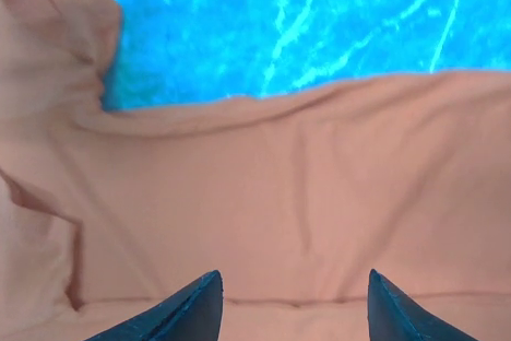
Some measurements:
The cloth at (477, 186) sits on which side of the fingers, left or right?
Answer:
Right
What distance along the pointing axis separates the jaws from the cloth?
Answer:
11.8 cm
